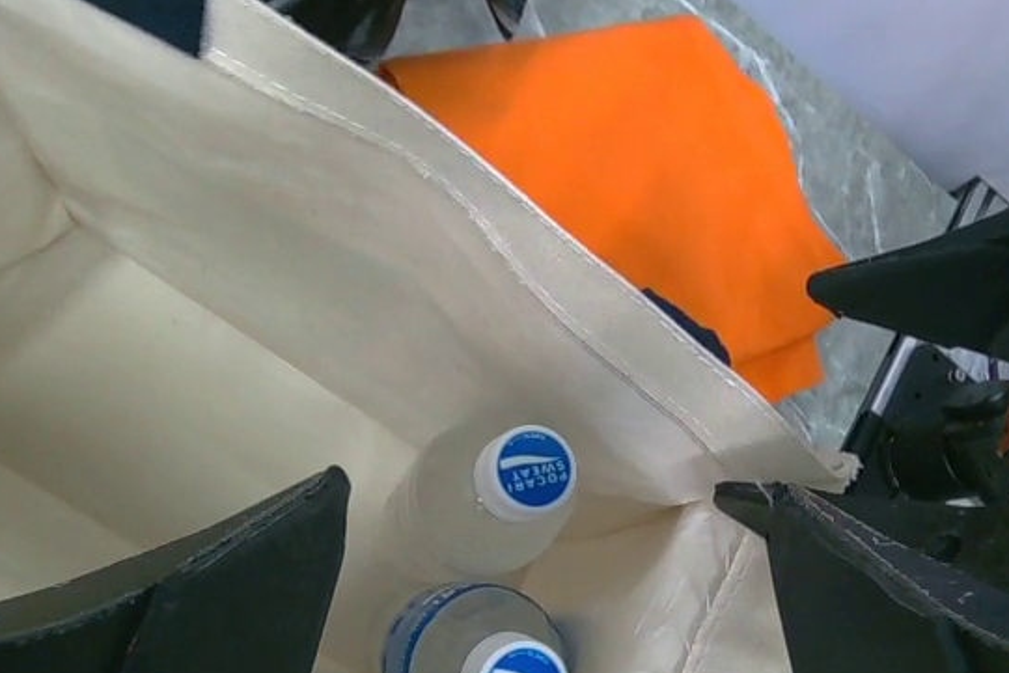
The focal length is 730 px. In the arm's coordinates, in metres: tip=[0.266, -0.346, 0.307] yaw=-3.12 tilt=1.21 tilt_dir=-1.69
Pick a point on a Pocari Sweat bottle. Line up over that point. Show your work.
Pocari Sweat bottle: at (472, 672)
Going straight down, the gripper lands at: (444, 556)
Offset right in the image ≈ 0.004 m
Offset up in the image ≈ -0.039 m
Image right, in the arm's axes = (cos(yaw), sin(yaw)) = (cos(-3.12), sin(-3.12)) = (-1.000, -0.022)
Image up, in the arm's axes = (-sin(yaw), cos(yaw)) = (0.022, -1.000)
Move = offset right · image right + offset up · image up = 0.004 · (-1.000, -0.022) + (-0.039) · (0.022, -1.000) = (-0.005, 0.039) m
Goal = tip + move = (0.266, -0.346) + (-0.005, 0.039) = (0.261, -0.307) m
Distance to move = √((-0.005)² + 0.039²) = 0.039 m
Lined up to begin with (within 0.02 m)? 0.039 ≥ 0.02, so no
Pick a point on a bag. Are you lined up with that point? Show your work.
Bag: at (262, 280)
Going straight down, the gripper lands at: (444, 556)
Offset right in the image ≈ -0.084 m
Offset up in the image ≈ 0.131 m
Image right, in the arm's axes = (cos(yaw), sin(yaw)) = (cos(-3.12), sin(-3.12)) = (-1.000, -0.022)
Image up, in the arm's axes = (-sin(yaw), cos(yaw)) = (0.022, -1.000)
Move = offset right · image right + offset up · image up = -0.084 · (-1.000, -0.022) + 0.131 · (0.022, -1.000) = (0.087, -0.129) m
Goal = tip + move = (0.266, -0.346) + (0.087, -0.129) = (0.353, -0.475) m
Distance to move = √(0.087² + (-0.129)²) = 0.156 m
Lined up (within 0.02 m)? 0.156 ≥ 0.02, so no
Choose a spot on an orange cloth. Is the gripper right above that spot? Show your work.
Orange cloth: at (635, 131)
Going straight down, the gripper lands at: (444, 556)
Offset right in the image ≈ 0.125 m
Offset up in the image ≈ 0.299 m
Image right, in the arm's axes = (cos(yaw), sin(yaw)) = (cos(-3.12), sin(-3.12)) = (-1.000, -0.022)
Image up, in the arm's axes = (-sin(yaw), cos(yaw)) = (0.022, -1.000)
Move = offset right · image right + offset up · image up = 0.125 · (-1.000, -0.022) + 0.299 · (0.022, -1.000) = (-0.118, -0.302) m
Goal = tip + move = (0.266, -0.346) + (-0.118, -0.302) = (0.148, -0.648) m
Distance to move = √((-0.118)² + (-0.302)²) = 0.324 m
Lined up (within 0.02 m)? 0.324 ≥ 0.02, so no
